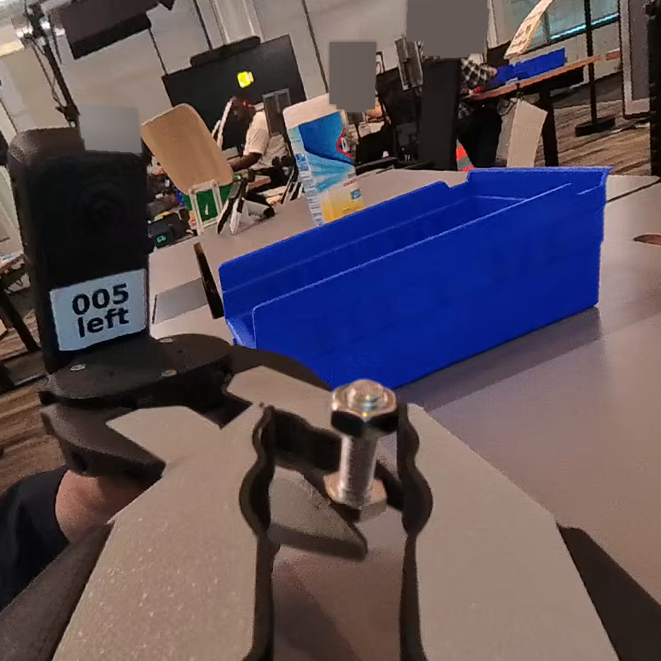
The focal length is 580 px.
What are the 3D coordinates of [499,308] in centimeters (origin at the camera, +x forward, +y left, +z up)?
(46.2, -13.0, 1.1)

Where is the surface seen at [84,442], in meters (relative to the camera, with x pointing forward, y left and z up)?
(0.186, 0.079, -0.037)

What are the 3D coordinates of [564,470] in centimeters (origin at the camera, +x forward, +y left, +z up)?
(30.4, -12.6, -7.7)

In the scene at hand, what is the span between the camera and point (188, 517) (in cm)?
9.1

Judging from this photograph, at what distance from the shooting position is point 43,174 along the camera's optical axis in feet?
0.701

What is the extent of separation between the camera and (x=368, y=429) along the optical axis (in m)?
0.143

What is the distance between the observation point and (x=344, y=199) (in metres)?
0.981

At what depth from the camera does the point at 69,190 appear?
220mm

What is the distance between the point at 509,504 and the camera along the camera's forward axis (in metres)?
0.094

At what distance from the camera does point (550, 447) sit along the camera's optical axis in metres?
0.327

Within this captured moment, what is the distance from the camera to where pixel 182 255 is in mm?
1537

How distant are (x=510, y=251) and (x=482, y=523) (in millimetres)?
381

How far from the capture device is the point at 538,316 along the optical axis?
47.6cm
